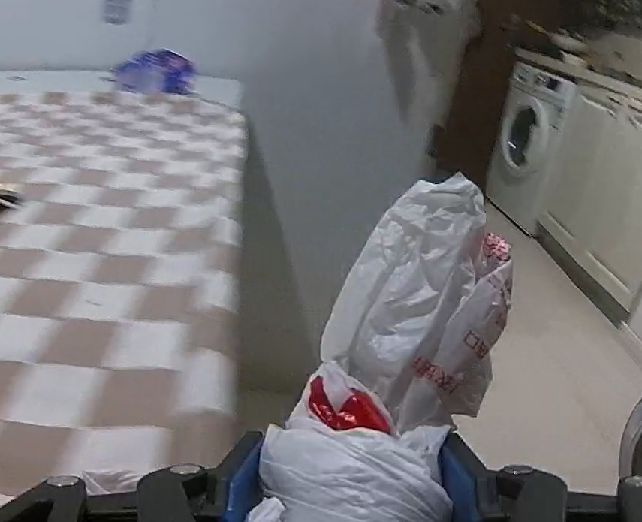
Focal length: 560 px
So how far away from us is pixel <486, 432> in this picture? Around 1.4 meters.
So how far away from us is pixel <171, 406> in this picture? Around 0.2 meters.
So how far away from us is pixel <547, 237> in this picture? Around 2.6 meters.
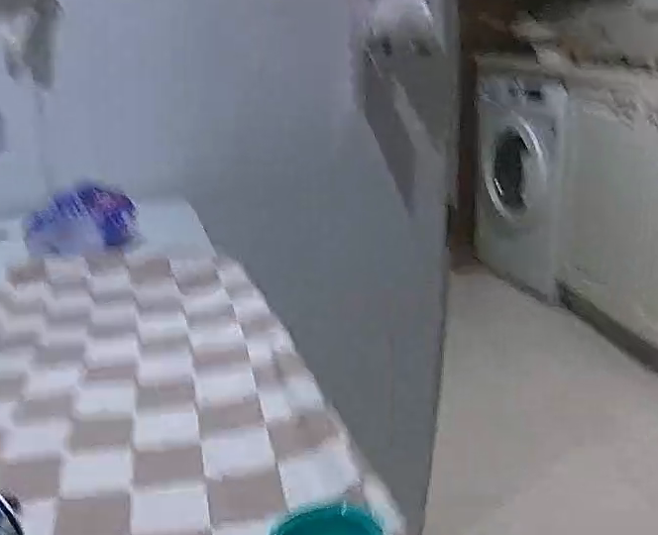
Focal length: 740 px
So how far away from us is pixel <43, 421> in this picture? Around 0.4 meters.
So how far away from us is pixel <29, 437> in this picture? Around 0.4 meters.
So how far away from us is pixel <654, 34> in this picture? Around 2.7 meters.
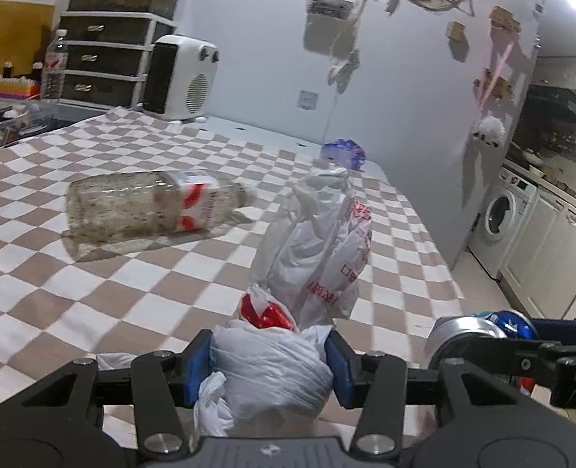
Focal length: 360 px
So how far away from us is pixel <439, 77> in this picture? Around 1.0 meters.
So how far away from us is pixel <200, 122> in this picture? Around 1.0 meters.
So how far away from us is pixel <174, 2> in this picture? Around 0.9 meters.
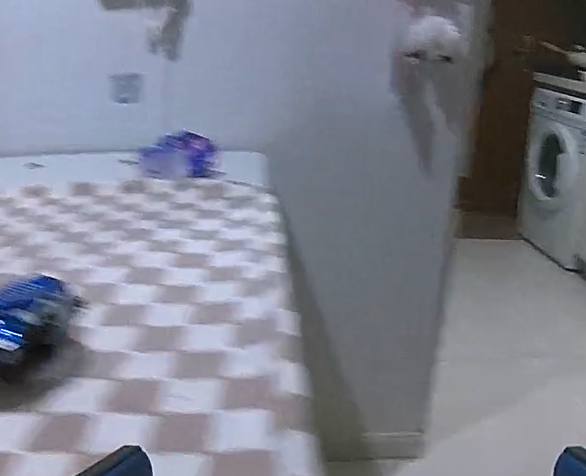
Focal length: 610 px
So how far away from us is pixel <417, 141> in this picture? Around 1.2 meters.
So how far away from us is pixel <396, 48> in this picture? Around 1.1 meters.
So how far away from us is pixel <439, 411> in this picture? Around 1.7 meters.
